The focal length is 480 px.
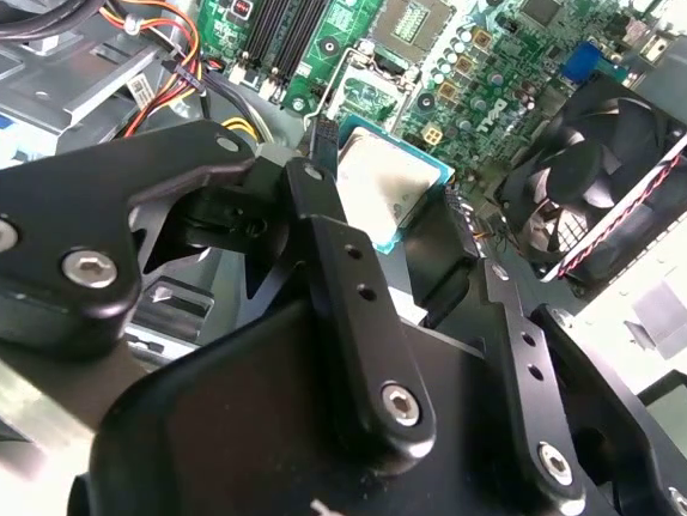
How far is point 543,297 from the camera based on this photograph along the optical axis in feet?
0.912

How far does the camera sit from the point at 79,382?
6.4 centimetres

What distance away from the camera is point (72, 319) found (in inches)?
2.39

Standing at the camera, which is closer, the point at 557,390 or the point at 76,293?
the point at 76,293

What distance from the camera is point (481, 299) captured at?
0.370ft

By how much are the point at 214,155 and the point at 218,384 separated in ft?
0.185

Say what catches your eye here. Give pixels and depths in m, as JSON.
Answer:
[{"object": "cpu", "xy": [383, 188], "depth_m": 0.153}, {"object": "black fan", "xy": [600, 183], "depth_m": 0.235}]

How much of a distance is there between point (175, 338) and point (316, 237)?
190 millimetres

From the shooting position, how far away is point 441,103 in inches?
12.90

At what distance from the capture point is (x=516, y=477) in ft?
0.233

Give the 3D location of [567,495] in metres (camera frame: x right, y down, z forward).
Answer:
(0.033, 0.035, 0.069)

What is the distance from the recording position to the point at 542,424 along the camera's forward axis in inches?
3.11

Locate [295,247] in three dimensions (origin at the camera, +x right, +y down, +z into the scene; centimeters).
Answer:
(-1.0, -0.2, 9.7)

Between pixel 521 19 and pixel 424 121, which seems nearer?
pixel 521 19

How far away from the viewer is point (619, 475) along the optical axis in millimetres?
96

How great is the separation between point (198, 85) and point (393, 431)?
27.3 centimetres

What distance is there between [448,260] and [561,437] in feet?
0.210

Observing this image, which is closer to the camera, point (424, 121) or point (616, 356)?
point (424, 121)
